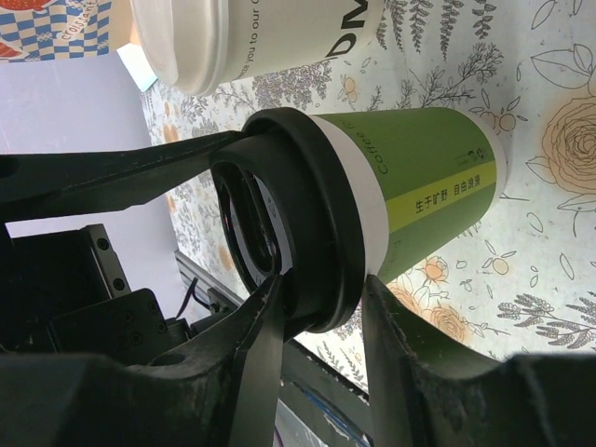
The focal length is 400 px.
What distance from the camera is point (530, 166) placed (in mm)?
181

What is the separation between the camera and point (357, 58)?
0.841 feet

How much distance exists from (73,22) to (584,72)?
36.9 centimetres

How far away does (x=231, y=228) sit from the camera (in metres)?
0.177

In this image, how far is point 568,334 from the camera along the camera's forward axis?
18.7 cm

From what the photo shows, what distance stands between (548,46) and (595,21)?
0.060 ft

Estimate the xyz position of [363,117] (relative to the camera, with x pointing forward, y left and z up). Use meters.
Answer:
(0.155, -0.026, 0.041)

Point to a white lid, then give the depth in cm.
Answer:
(208, 37), 17.1 cm

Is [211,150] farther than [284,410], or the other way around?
[211,150]

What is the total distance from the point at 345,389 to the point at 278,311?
0.328 m

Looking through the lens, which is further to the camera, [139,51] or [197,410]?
[139,51]

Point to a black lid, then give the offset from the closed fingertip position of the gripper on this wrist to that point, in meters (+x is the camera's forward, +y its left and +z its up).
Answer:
(301,223), offset (-0.025, 0.009, 0.020)

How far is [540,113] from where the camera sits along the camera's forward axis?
0.560 ft

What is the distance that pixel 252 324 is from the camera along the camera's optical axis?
0.313 feet

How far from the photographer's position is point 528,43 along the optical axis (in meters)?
0.167

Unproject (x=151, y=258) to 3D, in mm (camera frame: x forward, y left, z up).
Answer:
(840, 296, -71)

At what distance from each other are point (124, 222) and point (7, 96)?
0.881 feet

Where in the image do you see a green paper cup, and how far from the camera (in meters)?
[431,177], 0.152 meters

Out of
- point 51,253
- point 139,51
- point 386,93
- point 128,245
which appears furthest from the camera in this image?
point 128,245

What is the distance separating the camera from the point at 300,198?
0.125m
